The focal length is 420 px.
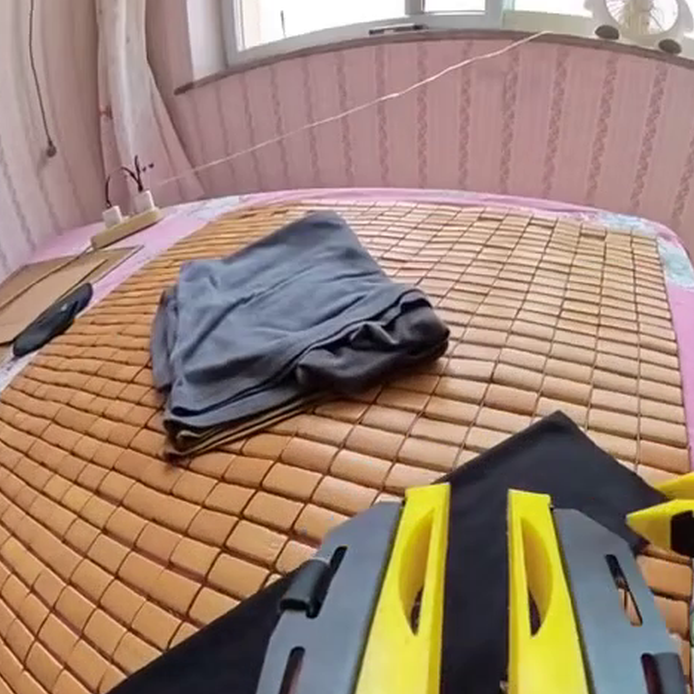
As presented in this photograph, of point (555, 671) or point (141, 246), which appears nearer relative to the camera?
point (555, 671)

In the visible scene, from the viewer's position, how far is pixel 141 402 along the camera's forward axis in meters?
0.45

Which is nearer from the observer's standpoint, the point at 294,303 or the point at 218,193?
the point at 294,303

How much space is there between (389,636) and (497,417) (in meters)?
0.28

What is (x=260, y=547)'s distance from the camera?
264 millimetres

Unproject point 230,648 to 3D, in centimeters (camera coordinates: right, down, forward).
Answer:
(-8.3, 16.8, 20.8)

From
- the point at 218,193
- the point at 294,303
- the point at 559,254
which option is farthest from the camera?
the point at 218,193

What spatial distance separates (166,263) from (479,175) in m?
1.04

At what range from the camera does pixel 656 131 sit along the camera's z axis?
1015mm

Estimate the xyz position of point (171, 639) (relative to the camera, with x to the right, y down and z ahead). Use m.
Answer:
(-0.128, 0.172, 0.222)

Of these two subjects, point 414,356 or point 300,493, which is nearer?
point 300,493

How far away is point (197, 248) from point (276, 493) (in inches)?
26.49

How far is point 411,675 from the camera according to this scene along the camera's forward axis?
0.06 metres

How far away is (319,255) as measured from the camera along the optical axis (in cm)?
55.9

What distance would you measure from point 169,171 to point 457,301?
1738 millimetres

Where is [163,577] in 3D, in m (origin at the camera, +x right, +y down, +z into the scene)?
(-0.141, 0.148, 0.263)

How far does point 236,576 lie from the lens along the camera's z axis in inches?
9.83

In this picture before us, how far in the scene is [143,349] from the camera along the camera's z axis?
0.55m

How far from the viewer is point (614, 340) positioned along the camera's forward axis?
37.9 cm

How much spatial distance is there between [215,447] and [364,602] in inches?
11.98

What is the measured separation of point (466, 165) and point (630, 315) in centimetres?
113.3

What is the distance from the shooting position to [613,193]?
1180mm

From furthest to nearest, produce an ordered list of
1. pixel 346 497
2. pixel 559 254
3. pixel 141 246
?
1. pixel 141 246
2. pixel 559 254
3. pixel 346 497
